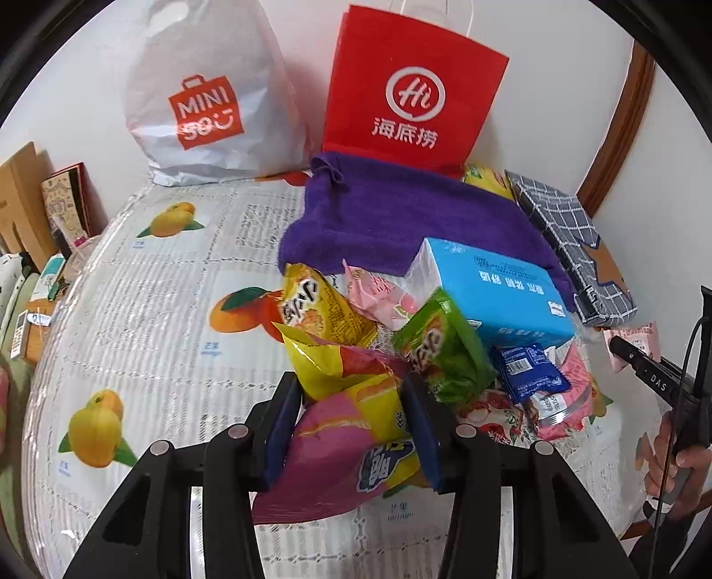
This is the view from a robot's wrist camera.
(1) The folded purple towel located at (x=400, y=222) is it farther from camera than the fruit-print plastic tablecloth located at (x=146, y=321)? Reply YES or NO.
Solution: YES
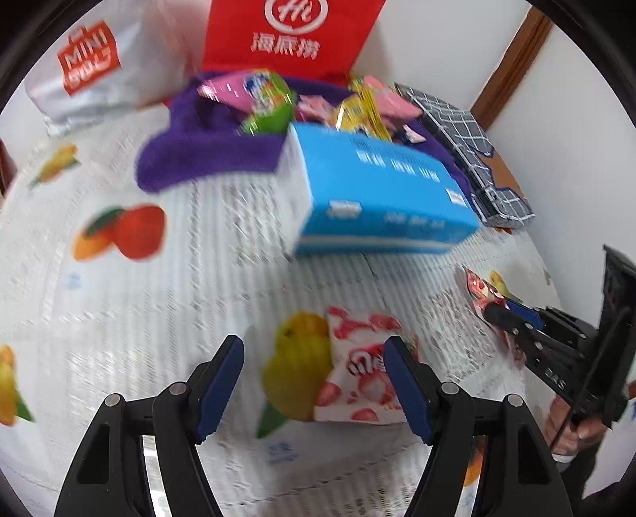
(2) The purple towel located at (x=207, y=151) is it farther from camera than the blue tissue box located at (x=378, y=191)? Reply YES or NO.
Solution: YES
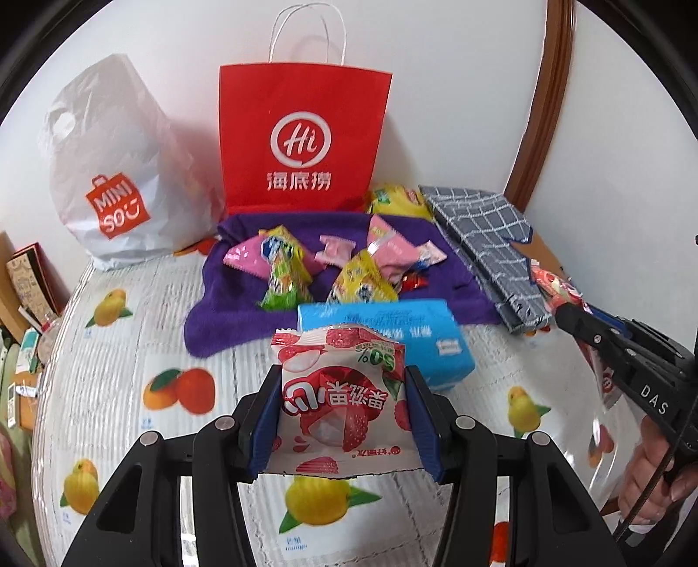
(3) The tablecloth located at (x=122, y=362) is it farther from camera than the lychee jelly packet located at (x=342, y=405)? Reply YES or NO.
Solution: YES
